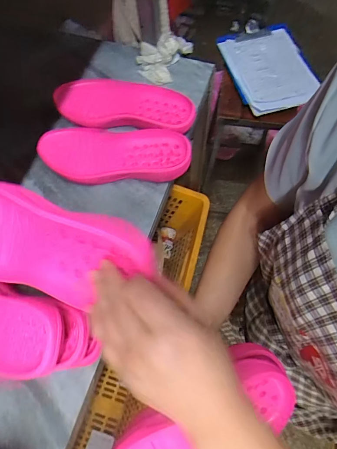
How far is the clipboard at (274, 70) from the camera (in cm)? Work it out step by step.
Edges: (255, 32), (291, 108)
Real size ≈ 23.4 cm
Size in pixels = sqrt((291 - 255)^2 + (108 - 32)^2) = 84 px
Focal length ≈ 310 px
Depth = focal length * real size / size in pixels = 310 * 23.4 / 84 = 86.4 cm
